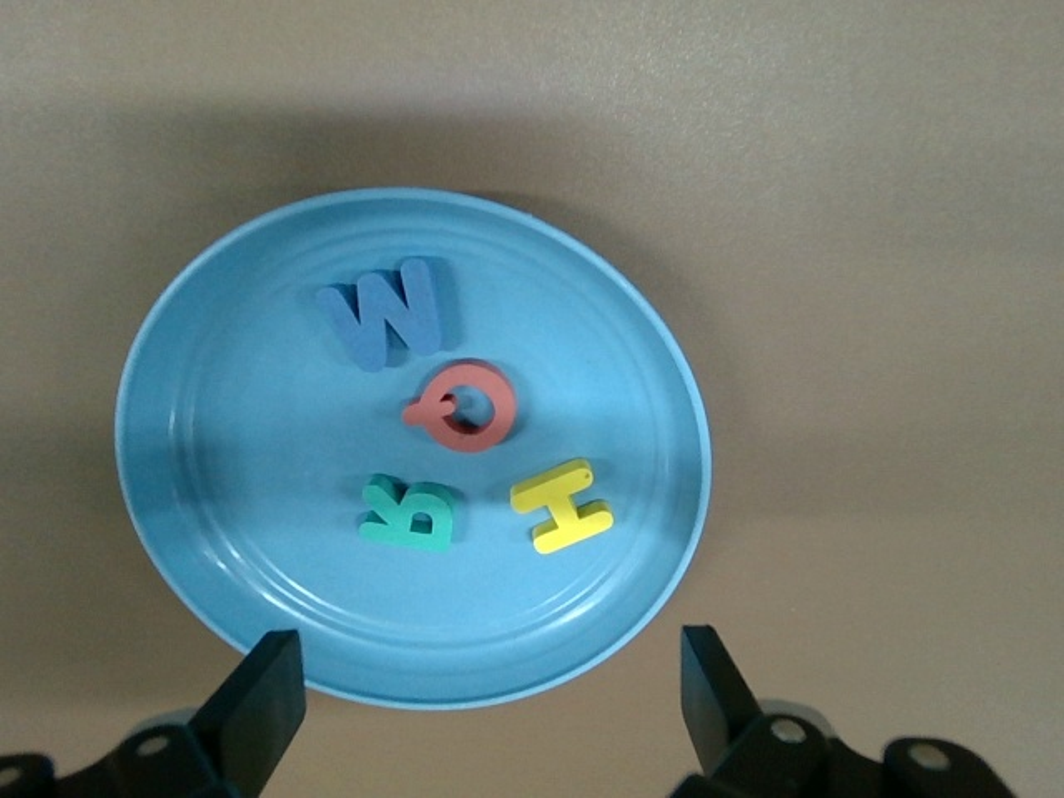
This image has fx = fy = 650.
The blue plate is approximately 7.6 inches in width.
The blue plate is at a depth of 9.0 inches.
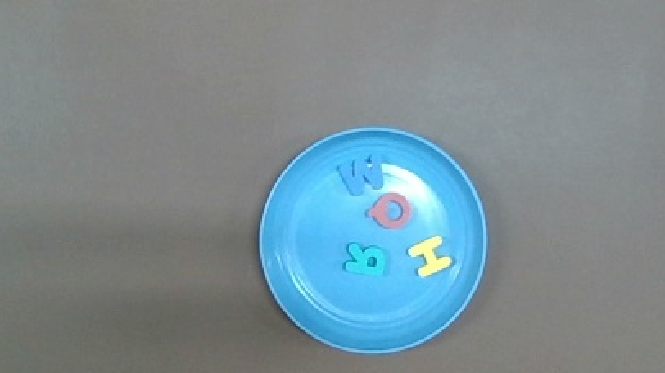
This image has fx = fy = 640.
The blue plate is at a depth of 22.5 inches.
